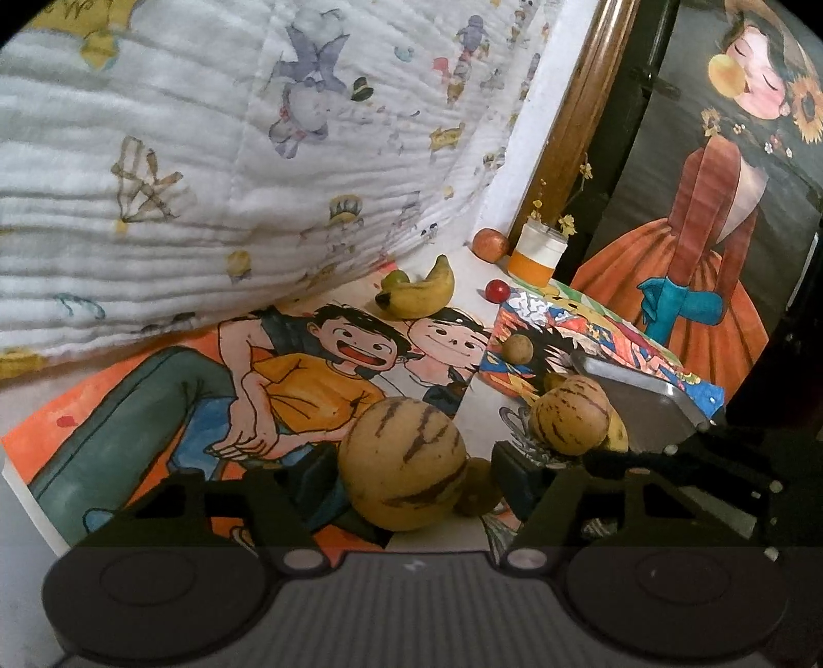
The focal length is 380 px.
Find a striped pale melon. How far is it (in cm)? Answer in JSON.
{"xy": [401, 458], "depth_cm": 12.7}
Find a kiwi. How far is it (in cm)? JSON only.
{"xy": [481, 495], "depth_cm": 16.2}
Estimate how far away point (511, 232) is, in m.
0.707
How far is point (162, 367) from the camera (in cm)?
16.0
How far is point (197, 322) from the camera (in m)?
0.169
